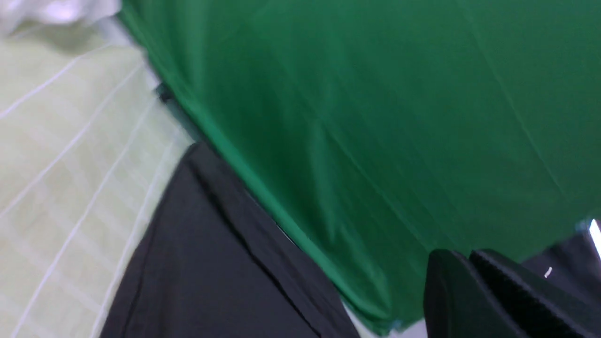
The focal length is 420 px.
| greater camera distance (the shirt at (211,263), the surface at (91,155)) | the shirt at (211,263) |
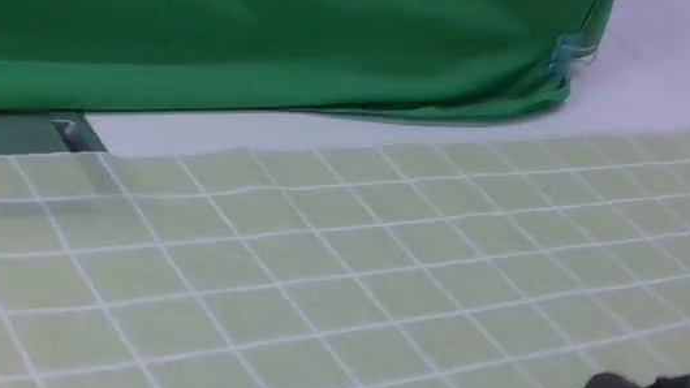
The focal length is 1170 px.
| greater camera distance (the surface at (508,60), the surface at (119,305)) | the surface at (508,60) |
